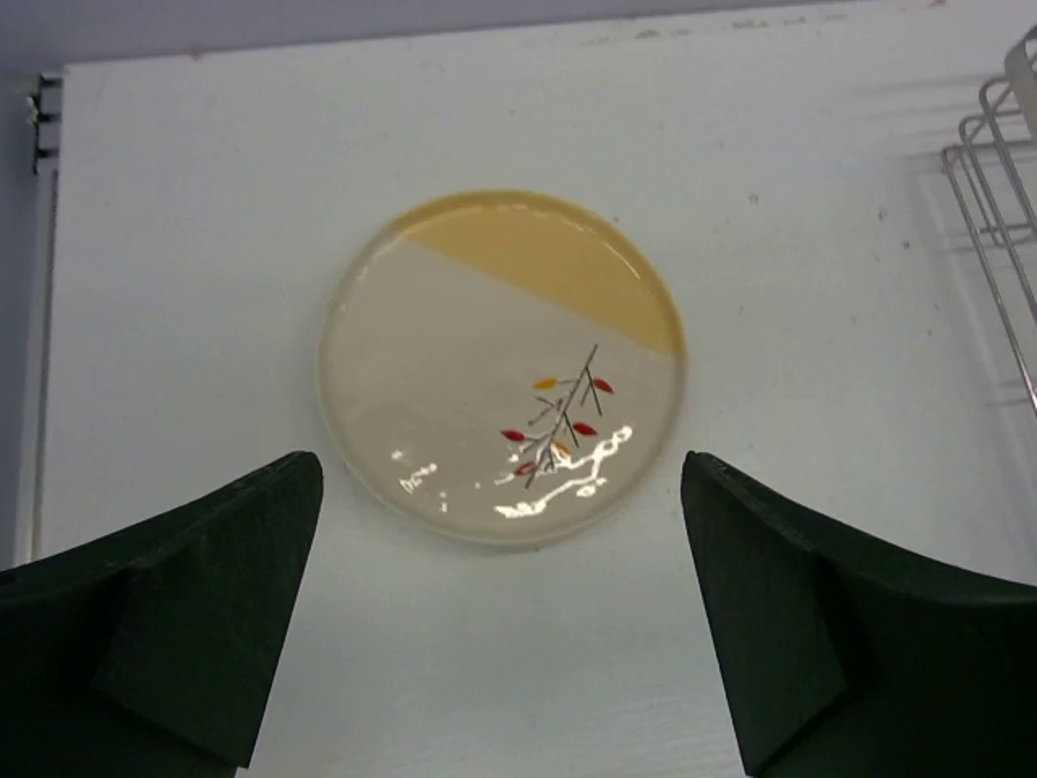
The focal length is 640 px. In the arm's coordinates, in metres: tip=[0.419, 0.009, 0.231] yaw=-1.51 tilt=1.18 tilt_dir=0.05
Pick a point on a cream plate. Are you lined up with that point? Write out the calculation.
Cream plate: at (503, 355)
Spot straight below the gripper: (502, 539)
Gap right in the image: about -0.001 m
Gap up in the image: about 0.109 m
Image right, in the arm's axes = (cos(yaw), sin(yaw)) = (cos(-1.51), sin(-1.51)) = (0.061, -0.998)
Image up, in the arm's axes = (-sin(yaw), cos(yaw)) = (0.998, 0.061)
Move = gap right * image right + gap up * image up = -0.001 * (0.061, -0.998) + 0.109 * (0.998, 0.061) = (0.109, 0.008) m
Goal = tip + move = (0.419, 0.009) + (0.109, 0.008) = (0.528, 0.017) m
Distance to move = sqrt(0.109^2 + 0.008^2) = 0.109 m
Lined up (within 0.02 m)? 0.109 >= 0.02, so no
